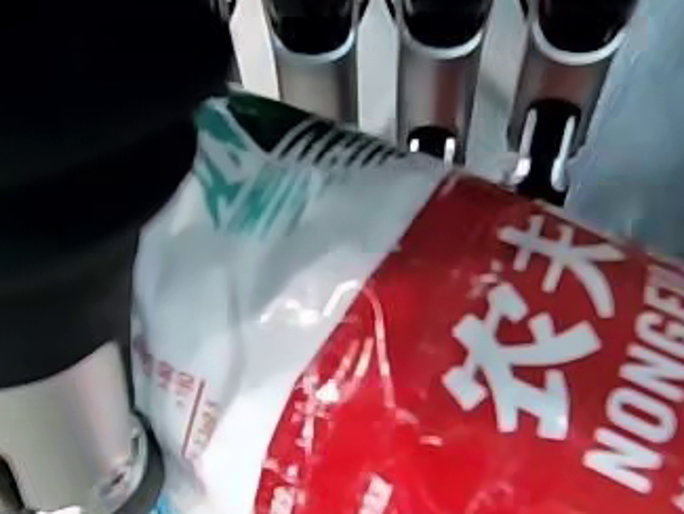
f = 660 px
How far does the camera sit from point x=217, y=196 (mm)? Answer in JSON.

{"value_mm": 96}

how far away is point x=323, y=479 from point x=217, y=196
Use mm. Answer in JSON.

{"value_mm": 42}

Between point x=234, y=453 and point x=352, y=258, how far is it (mm)? Answer in JSON.

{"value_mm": 32}

Point x=234, y=453 — depth (mm)? Answer in JSON.

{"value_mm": 90}

Camera-to-point x=224, y=369 range (mm)? Answer in JSON.

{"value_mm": 90}

what is distance of point x=394, y=430 to the camera
Use mm. Answer in JSON.

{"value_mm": 83}

Could you estimate how far point x=579, y=49 is from the camera (mm)? Answer in JSON.

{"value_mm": 123}

Tell me the distance from the camera to point x=323, y=479. Use mm. Answer in JSON.

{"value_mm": 86}

